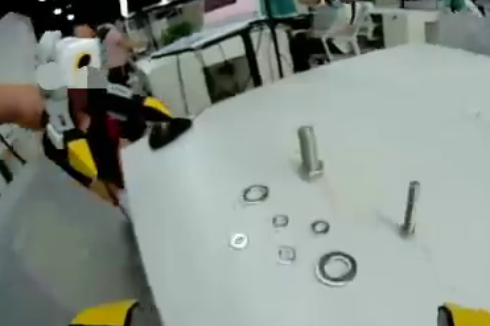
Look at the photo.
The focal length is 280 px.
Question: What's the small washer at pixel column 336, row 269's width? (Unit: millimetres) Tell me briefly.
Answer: Approximately 37 mm.

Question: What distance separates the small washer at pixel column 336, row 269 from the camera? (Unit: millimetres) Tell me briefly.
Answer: About 238 mm from the camera.

